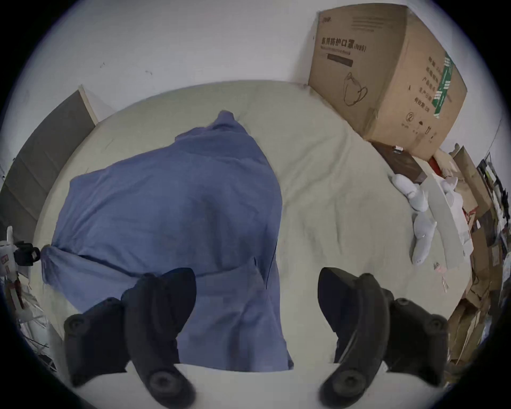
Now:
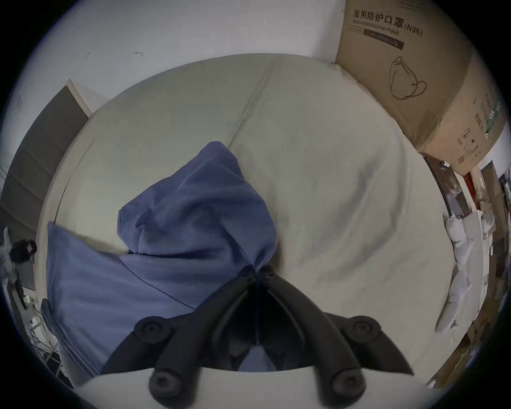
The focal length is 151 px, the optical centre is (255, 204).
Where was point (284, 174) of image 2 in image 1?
[259, 148]
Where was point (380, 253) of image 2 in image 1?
[321, 184]
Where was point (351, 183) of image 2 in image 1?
[299, 152]
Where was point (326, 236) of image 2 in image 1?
[283, 172]
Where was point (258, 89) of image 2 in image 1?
[246, 107]
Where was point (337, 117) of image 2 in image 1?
[296, 121]
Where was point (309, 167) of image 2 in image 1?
[273, 145]
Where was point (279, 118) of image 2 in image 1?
[258, 123]
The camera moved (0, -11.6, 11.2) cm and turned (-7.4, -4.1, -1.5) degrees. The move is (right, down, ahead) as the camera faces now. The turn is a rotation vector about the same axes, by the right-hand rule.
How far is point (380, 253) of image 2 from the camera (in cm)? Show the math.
Match in image 1: (321, 184)
Lens distortion: too large to triangulate
Estimated depth ≈ 11.9 cm
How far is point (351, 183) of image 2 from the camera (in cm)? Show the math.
Match in image 1: (299, 152)
Lens distortion: too large to triangulate
Estimated depth ≈ 15.2 cm
